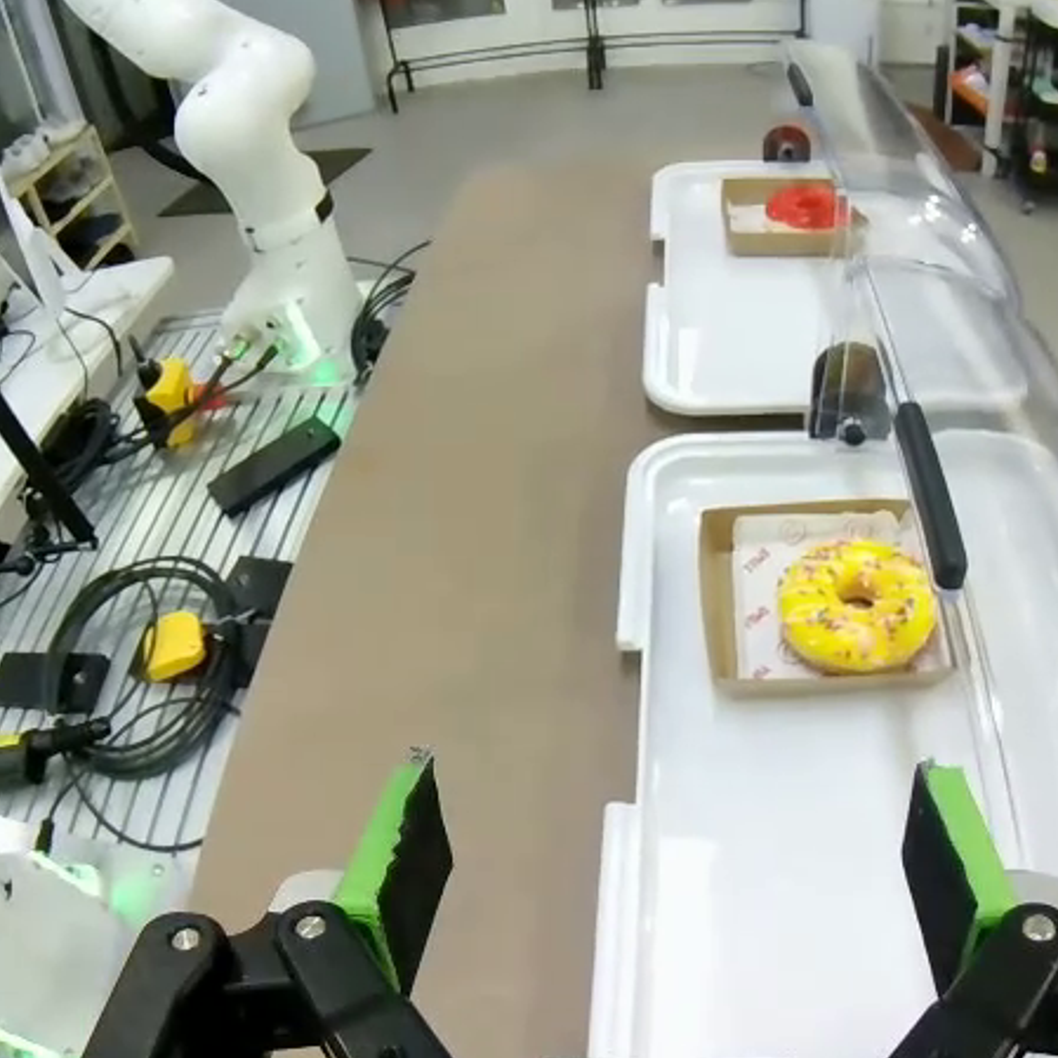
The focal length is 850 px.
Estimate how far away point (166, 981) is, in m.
0.078
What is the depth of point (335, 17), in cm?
335.0
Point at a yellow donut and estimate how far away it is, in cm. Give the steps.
Location: (854, 599)
Edges: (781, 606), (936, 606)
Size in the image = 936 - 781 = 155 px
Real size ≈ 9.1 cm
Distance from the camera = focal length × real size / size in the image = 850 × 9.1 / 155 = 49.9 cm
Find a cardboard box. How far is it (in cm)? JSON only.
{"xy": [717, 524], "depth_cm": 53.7}
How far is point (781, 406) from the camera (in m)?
0.618
